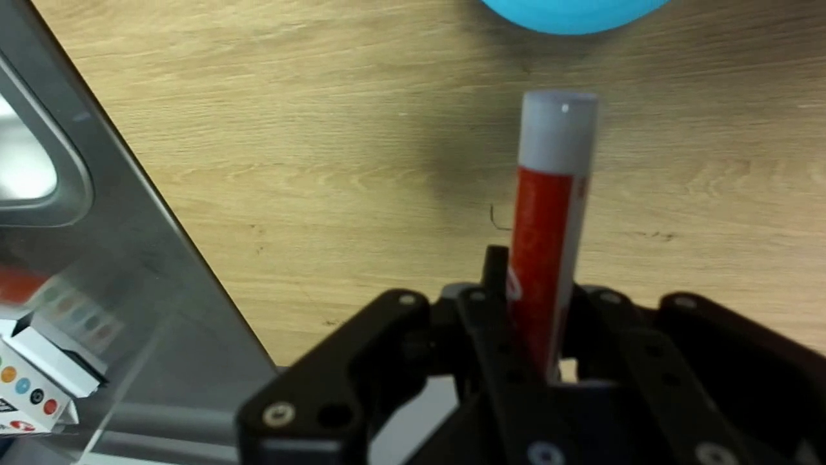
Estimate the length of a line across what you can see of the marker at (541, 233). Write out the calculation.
Actual size ≈ 1.7 cm
Edge pixels: (512, 230), (580, 238)
Size in pixels = sqrt((580 - 512)^2 + (238 - 230)^2) = 68 px
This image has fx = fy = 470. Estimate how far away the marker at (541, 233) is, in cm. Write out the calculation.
Depth = focal length * actual size / size in pixels = 470 * 1.7 / 68 = 11.8 cm
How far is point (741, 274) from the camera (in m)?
0.365
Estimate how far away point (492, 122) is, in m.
0.302
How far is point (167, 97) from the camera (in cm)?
32.7
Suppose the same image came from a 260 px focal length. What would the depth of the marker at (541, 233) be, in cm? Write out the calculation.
Depth = focal length * actual size / size in pixels = 260 * 1.7 / 68 = 6.5 cm
